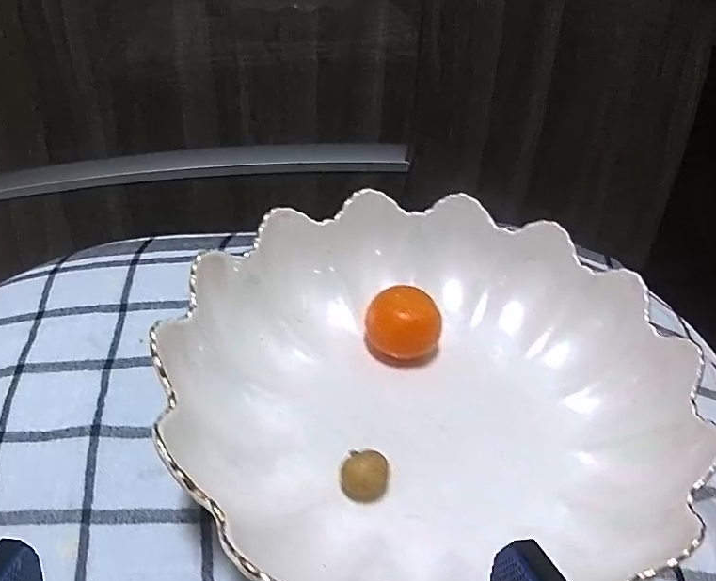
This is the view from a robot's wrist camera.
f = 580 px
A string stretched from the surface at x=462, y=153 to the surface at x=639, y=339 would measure 47.5 cm.
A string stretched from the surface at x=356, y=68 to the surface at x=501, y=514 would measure 53.6 cm.
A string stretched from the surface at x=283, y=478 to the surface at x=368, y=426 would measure 5.7 cm.
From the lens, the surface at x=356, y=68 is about 64.7 cm away.
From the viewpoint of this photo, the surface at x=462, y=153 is 74.0 cm away.
